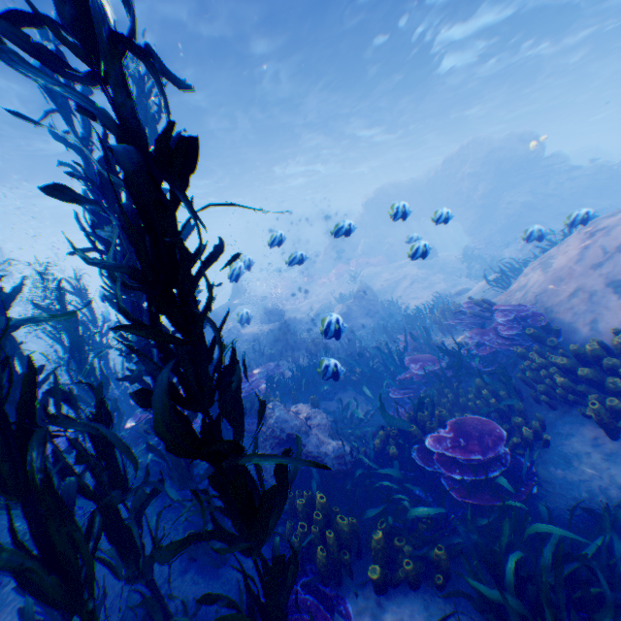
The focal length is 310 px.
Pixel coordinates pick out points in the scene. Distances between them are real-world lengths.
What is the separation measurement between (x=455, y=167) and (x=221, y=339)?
28291mm

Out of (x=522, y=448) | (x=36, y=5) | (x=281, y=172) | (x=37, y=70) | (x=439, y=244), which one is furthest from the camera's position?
(x=439, y=244)

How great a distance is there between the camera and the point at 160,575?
4055 mm

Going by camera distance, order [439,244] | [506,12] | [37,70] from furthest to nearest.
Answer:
[439,244] → [506,12] → [37,70]

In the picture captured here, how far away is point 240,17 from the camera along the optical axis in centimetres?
1103

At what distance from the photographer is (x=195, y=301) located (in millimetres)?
2074

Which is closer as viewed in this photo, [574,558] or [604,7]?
[574,558]

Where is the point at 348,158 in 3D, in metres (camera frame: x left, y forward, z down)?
(-3.94, 31.95, -15.63)

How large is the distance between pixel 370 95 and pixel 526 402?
19.9 m

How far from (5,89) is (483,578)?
19803mm

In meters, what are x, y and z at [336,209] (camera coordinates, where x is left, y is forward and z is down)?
(-5.88, 71.00, -23.19)

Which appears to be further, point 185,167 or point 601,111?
point 601,111

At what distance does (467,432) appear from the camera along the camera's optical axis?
4.84 meters

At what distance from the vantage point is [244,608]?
2.79 m

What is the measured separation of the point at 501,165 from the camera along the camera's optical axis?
22.4 metres

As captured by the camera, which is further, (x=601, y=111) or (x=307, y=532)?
(x=601, y=111)

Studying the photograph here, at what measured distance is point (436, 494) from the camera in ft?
16.4

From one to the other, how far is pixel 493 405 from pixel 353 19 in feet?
49.0

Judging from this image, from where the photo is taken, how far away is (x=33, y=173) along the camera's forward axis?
19.7 m

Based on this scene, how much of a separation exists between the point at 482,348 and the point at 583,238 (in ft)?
11.5

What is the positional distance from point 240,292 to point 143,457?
57.6 feet

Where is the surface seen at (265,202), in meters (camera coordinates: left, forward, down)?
(6.58, 45.25, -15.77)

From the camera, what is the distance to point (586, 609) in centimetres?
280
